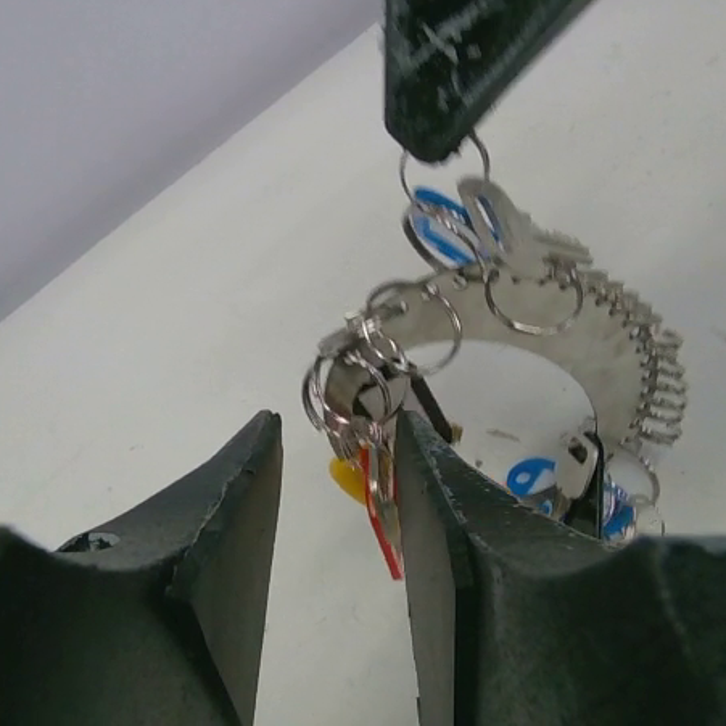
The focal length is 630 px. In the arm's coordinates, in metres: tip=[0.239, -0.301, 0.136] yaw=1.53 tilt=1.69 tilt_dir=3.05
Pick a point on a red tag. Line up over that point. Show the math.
Red tag: at (366, 456)
Going straight down, the gripper lands at: (362, 455)
Gap right in the image ≈ 0.000 m
Gap up in the image ≈ 0.003 m
Image right, in the arm's axes = (cos(yaw), sin(yaw)) = (cos(1.53), sin(1.53)) = (0.041, 0.999)
Image up, in the arm's axes = (-sin(yaw), cos(yaw)) = (-0.999, 0.041)
Move = gap right * image right + gap up * image up = 0.000 * (0.041, 0.999) + 0.003 * (-0.999, 0.041) = (-0.003, 0.000) m
Goal = tip + move = (0.239, -0.301) + (-0.003, 0.000) = (0.236, -0.301) m
Length of the move = sqrt((-0.003)^2 + 0.000^2) = 0.003 m
Lined up to begin with (within 0.02 m)? 0.003 < 0.02, so yes
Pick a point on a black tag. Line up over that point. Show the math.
Black tag: at (470, 16)
Going straight down, the gripper lands at: (362, 455)
Gap right in the image ≈ 0.053 m
Gap up in the image ≈ 0.025 m
Image right, in the arm's axes = (cos(yaw), sin(yaw)) = (cos(1.53), sin(1.53)) = (0.041, 0.999)
Image up, in the arm's axes = (-sin(yaw), cos(yaw)) = (-0.999, 0.041)
Move = gap right * image right + gap up * image up = 0.053 * (0.041, 0.999) + 0.025 * (-0.999, 0.041) = (-0.023, 0.054) m
Goal = tip + move = (0.239, -0.301) + (-0.023, 0.054) = (0.216, -0.247) m
Length of the move = sqrt((-0.023)^2 + 0.054^2) = 0.059 m
Lined up to begin with (within 0.02 m)? 0.059 >= 0.02, so no
